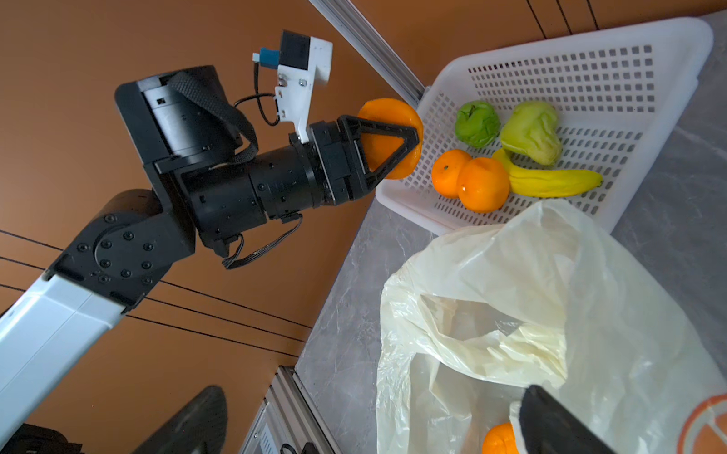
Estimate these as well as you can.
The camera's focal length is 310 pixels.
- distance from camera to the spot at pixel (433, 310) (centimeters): 23.8
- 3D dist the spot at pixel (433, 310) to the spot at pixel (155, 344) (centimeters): 60.0
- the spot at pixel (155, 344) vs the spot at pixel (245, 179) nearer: spot at pixel (245, 179)
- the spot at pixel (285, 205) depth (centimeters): 27.6
